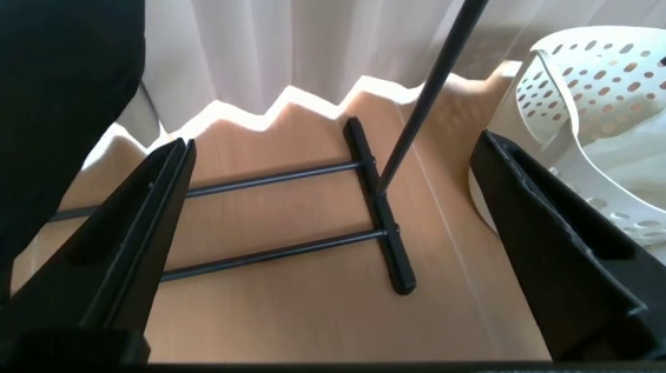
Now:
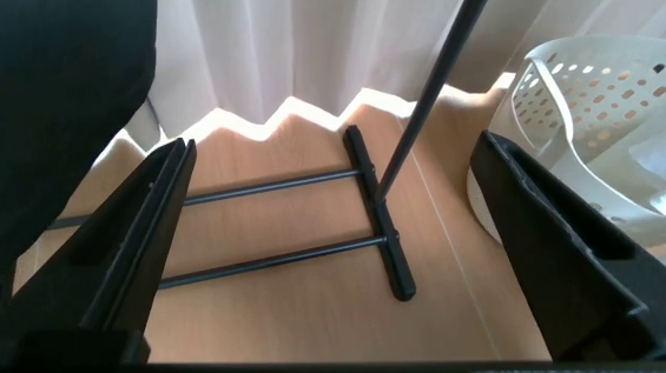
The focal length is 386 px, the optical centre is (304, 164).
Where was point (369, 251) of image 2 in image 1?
[369, 244]
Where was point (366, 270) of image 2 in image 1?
[365, 263]
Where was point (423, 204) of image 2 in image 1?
[424, 196]
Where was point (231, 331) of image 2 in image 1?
[231, 324]
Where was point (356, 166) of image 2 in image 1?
[356, 158]
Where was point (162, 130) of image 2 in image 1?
[161, 125]
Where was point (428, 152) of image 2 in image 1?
[429, 142]
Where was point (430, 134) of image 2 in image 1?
[432, 125]
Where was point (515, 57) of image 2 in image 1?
[517, 44]
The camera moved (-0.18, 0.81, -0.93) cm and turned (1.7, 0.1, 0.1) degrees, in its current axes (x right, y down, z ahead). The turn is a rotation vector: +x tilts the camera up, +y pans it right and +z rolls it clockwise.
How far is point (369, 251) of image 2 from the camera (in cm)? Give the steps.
Same point in image 1: (369, 244)
Lens distortion: small
Corrected for the turn = (369, 244) rotated by (-1.7, -0.1, -0.1) degrees = (369, 256)
Disparity in y = 256 - 251 = 5 px, too small to triangulate
Depth by eye ~ 79.6 cm
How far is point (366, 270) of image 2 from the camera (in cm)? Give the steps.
Same point in image 1: (365, 263)
Lens distortion: small
Corrected for the turn = (365, 263) rotated by (-1.7, -0.1, -0.1) degrees = (365, 275)
Disparity in y = 275 - 270 = 5 px, too small to triangulate
Depth by eye ~ 77.2 cm
